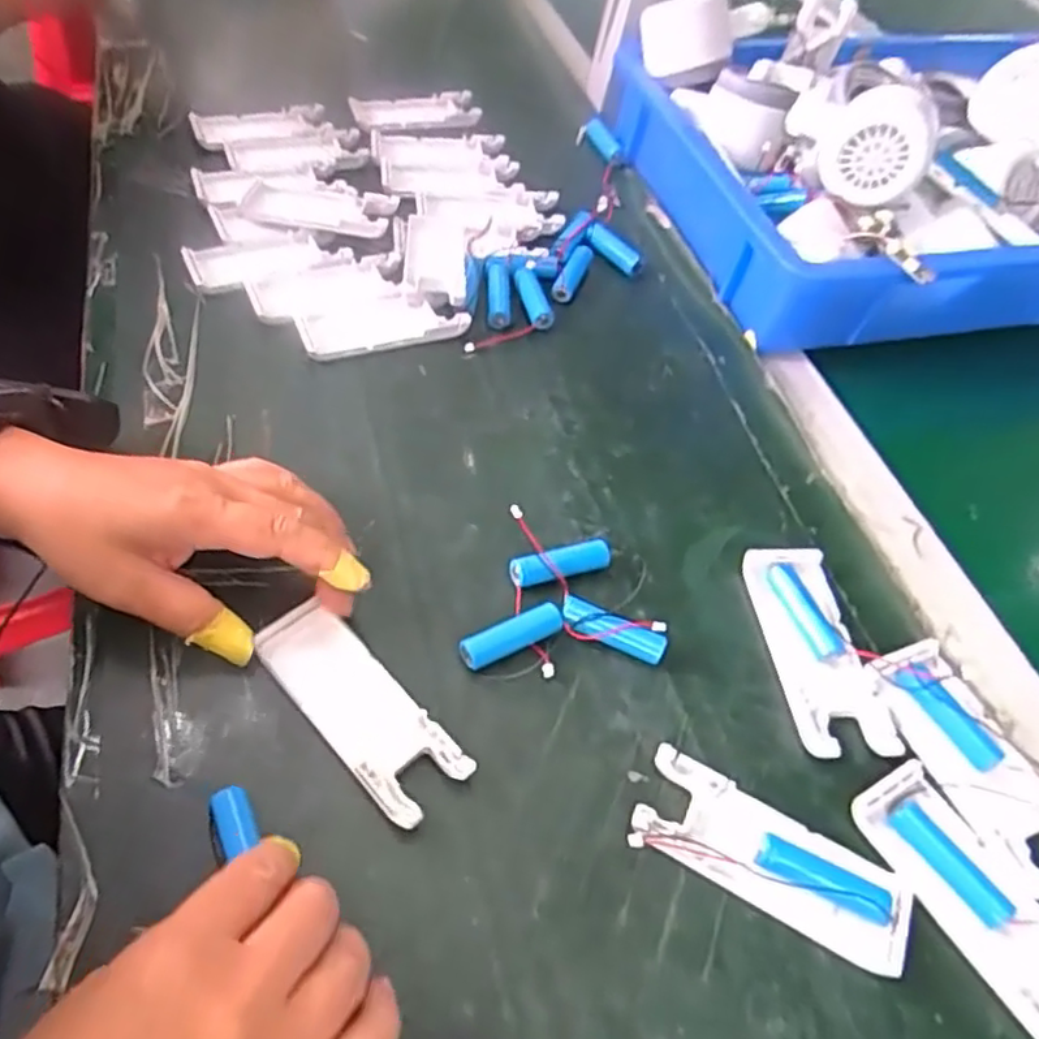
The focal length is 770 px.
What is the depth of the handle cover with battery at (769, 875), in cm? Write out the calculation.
Endpoints: (636, 804), (906, 950)
Real size ≈ 12.3 cm
Size in pixels = √((906 - 636)² + (950 - 804)²) = 307 px
Depth = focal length · real size / size in pixels = 770 · 12.3 / 307 = 30.9 cm
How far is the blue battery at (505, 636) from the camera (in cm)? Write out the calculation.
Endpoints: (461, 660), (561, 614)
Real size ≈ 5.1 cm
Size in pixels = √((561 - 461)² + (660 - 614)²) = 110 px
Depth = focal length · real size / size in pixels = 770 · 5.1 / 110 = 35.7 cm
